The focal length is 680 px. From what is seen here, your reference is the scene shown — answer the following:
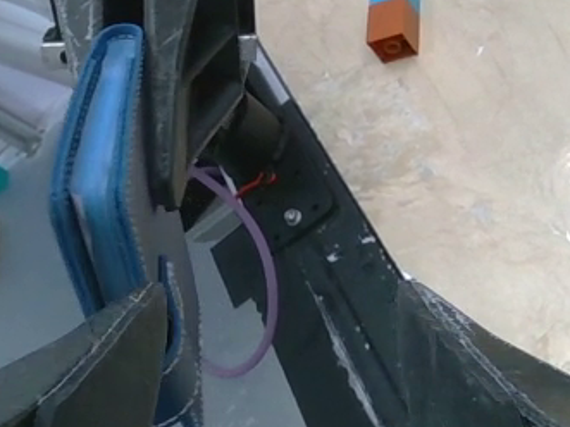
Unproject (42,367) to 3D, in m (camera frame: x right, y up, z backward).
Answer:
(-0.034, -0.022, -0.095)

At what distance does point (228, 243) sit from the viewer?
0.576m

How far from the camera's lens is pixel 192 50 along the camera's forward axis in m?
0.209

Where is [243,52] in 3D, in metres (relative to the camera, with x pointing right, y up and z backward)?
(-0.015, 0.059, -0.249)

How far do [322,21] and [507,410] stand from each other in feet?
1.903

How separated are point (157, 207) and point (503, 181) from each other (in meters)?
0.334

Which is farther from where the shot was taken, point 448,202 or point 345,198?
point 345,198

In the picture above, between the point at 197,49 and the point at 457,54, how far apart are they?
1.174 feet

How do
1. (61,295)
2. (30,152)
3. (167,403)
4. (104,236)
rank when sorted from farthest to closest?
1. (30,152)
2. (61,295)
3. (167,403)
4. (104,236)

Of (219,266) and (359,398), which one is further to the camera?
(219,266)

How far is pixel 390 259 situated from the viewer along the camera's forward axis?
1.606ft

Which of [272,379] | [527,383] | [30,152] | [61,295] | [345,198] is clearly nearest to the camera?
[527,383]

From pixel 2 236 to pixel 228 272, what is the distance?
35.0 cm

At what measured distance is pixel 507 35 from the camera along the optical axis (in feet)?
1.661

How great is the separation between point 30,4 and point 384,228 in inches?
11.06

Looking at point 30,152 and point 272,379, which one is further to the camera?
point 30,152

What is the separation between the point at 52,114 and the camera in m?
0.809

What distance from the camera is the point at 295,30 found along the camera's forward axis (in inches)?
25.19

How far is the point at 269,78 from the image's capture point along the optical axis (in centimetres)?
63.4

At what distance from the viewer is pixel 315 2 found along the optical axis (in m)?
0.639

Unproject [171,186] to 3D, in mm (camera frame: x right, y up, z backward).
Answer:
(-31, 7, -185)

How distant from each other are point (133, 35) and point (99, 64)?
1.7cm

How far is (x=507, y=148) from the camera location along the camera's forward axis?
471 mm
